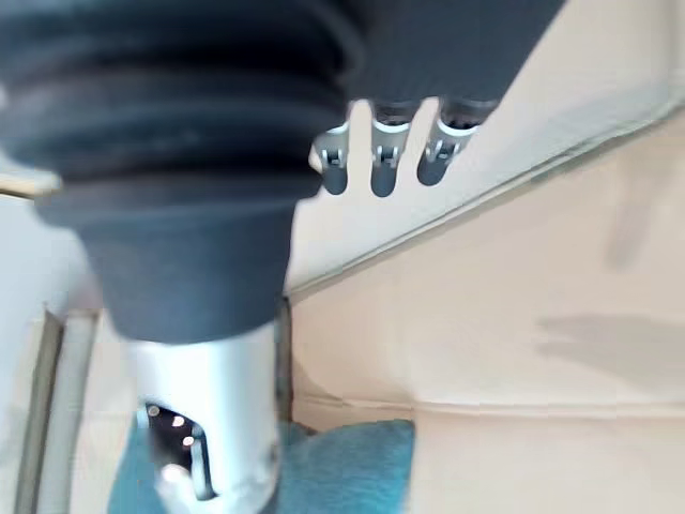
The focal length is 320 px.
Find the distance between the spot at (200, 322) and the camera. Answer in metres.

Roughly 0.064 metres

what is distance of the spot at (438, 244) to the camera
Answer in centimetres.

Roughly 34.4 centimetres

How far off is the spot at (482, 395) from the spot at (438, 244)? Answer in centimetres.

Roughly 15.1 centimetres

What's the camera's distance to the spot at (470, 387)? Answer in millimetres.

Roughly 297 millimetres

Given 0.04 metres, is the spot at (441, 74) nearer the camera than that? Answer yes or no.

No

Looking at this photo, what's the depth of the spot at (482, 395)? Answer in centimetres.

Roughly 28.6 centimetres

